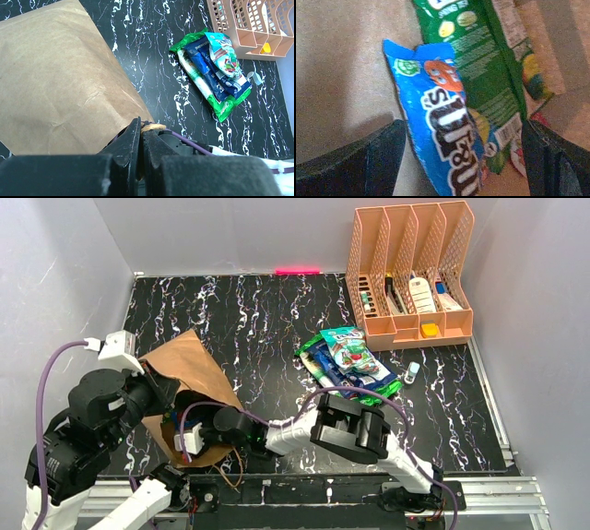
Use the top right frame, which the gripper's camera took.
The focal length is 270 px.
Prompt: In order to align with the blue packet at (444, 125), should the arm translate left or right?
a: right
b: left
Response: b: left

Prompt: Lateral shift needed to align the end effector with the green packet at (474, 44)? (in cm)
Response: 0.7 centimetres right

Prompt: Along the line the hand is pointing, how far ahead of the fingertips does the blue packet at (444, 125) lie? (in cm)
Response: 0.9 centimetres

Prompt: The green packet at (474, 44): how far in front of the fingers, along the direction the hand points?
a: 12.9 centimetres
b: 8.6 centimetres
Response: b: 8.6 centimetres

